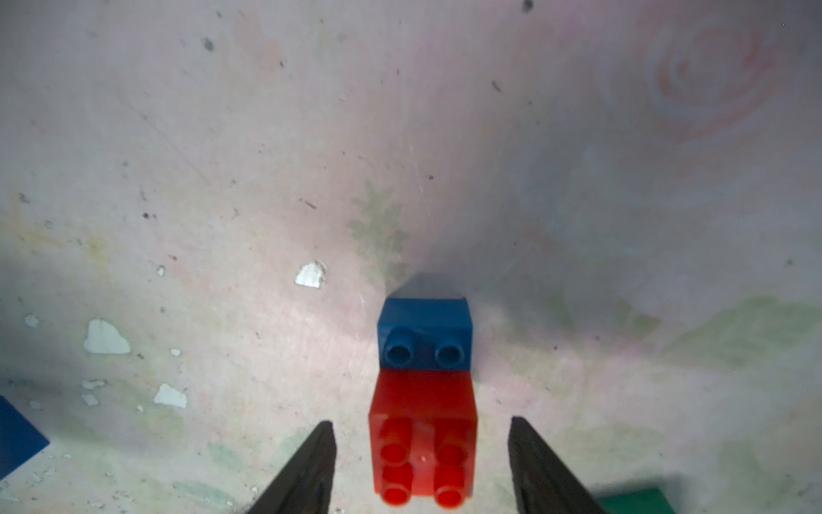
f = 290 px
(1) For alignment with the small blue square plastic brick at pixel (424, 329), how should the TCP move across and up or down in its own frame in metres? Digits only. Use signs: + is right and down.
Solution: 0.003, -0.028
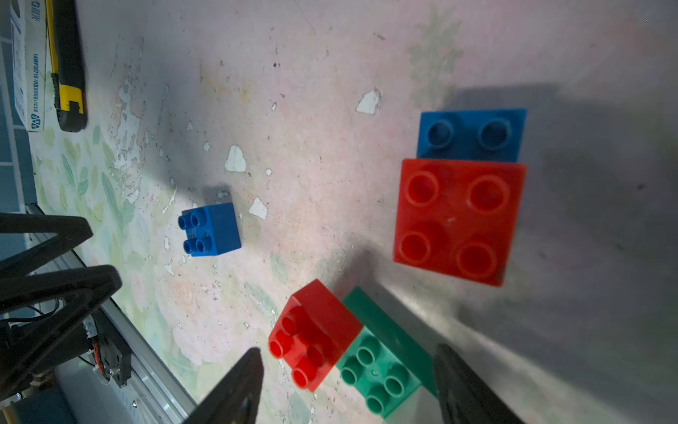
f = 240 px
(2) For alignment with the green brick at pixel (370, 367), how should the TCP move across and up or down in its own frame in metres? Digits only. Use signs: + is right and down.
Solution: 0.014, 0.023
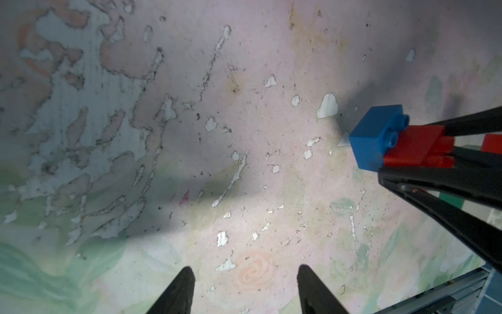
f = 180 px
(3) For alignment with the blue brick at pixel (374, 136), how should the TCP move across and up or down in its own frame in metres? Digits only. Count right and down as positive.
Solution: 0.084, -0.053
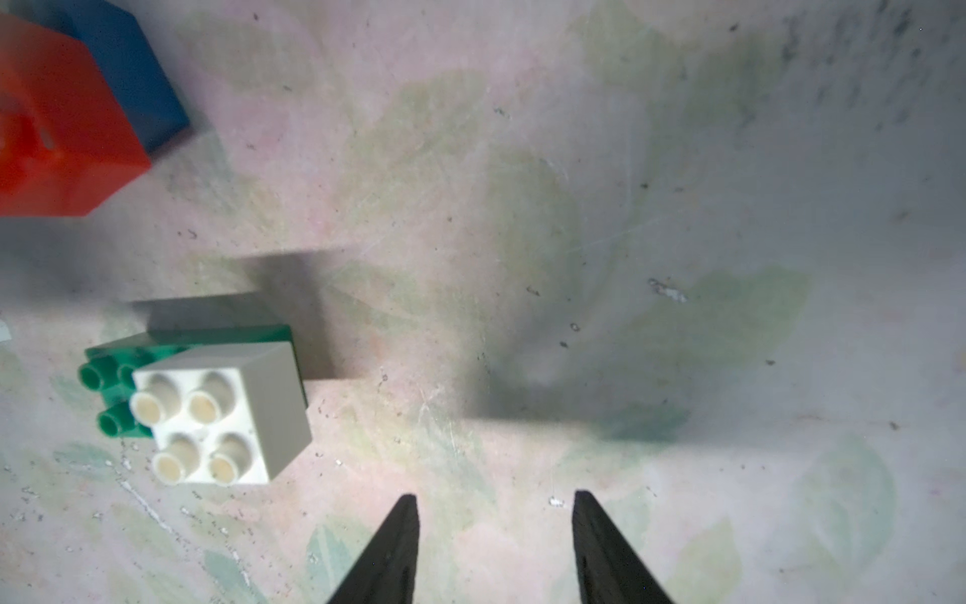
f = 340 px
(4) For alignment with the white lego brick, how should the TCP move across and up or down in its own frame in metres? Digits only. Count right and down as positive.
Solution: -0.066, -0.032
